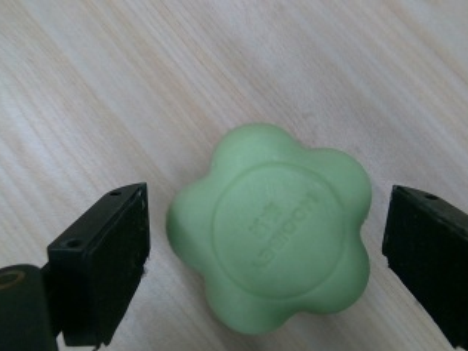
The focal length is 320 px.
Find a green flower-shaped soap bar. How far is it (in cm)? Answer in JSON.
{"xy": [267, 218], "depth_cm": 9.1}
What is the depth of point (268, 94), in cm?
12.9
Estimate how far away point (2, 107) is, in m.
0.125
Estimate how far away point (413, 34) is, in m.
0.132
